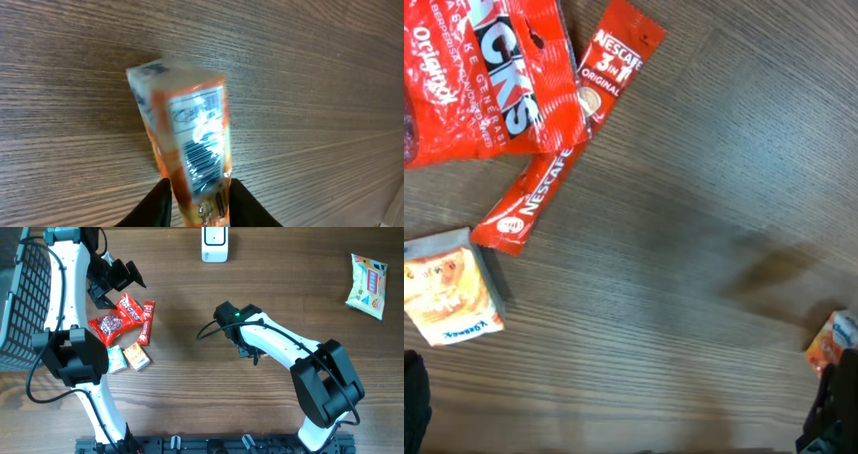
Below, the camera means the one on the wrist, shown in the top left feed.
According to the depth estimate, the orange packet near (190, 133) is 0.060 metres from the camera.
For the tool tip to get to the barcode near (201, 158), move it 0.001 metres to the right, 0.031 metres up and 0.019 metres back.
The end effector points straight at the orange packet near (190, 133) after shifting 0.003 metres to the left and 0.041 metres up.
